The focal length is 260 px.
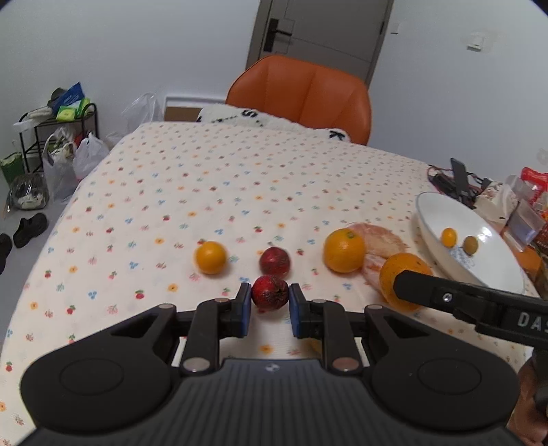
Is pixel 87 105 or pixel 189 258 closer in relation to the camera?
pixel 189 258

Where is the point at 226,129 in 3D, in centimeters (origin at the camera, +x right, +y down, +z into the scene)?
(-8.5, -18.6, 44.6)

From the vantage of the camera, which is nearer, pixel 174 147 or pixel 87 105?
pixel 174 147

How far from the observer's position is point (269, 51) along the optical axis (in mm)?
1336

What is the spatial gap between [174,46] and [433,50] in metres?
1.521

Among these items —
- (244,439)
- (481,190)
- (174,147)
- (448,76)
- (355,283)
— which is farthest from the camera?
(448,76)

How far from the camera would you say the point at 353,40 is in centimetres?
132.7

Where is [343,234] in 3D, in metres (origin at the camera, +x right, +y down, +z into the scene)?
(0.061, 0.004, 0.214)

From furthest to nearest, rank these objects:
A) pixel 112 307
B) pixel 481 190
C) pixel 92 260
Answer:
pixel 481 190 → pixel 92 260 → pixel 112 307

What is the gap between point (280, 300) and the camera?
0.492ft

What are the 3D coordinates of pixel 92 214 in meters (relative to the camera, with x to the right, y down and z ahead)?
(-0.180, -0.014, 0.209)

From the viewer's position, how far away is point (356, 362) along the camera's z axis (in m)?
0.060

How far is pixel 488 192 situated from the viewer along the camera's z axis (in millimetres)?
421

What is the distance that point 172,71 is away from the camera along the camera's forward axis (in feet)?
4.273

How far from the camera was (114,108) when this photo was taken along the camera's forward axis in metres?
1.349

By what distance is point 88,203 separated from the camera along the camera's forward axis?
0.218m

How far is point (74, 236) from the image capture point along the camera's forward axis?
0.599 feet

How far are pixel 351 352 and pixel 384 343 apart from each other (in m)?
0.013

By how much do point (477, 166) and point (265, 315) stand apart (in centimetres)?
115.5

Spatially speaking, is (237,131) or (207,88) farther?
(207,88)

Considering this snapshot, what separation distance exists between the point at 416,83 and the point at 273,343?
1.565 meters

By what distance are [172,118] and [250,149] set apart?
133.8 centimetres

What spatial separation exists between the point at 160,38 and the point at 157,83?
310 millimetres
